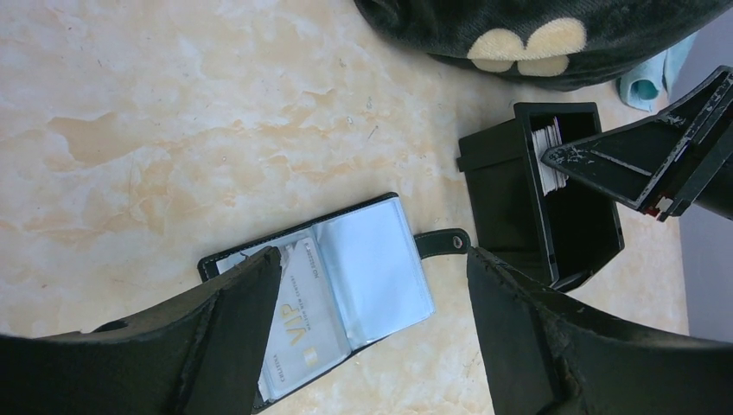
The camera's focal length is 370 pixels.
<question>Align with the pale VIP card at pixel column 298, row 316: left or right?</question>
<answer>left</answer>
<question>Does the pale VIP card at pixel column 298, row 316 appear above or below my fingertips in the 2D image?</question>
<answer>below</answer>
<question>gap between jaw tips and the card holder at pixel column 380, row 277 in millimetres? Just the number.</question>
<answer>131</answer>
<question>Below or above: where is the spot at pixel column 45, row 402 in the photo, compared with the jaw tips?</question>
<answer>below</answer>
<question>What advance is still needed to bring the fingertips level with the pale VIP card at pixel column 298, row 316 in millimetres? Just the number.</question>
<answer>21</answer>
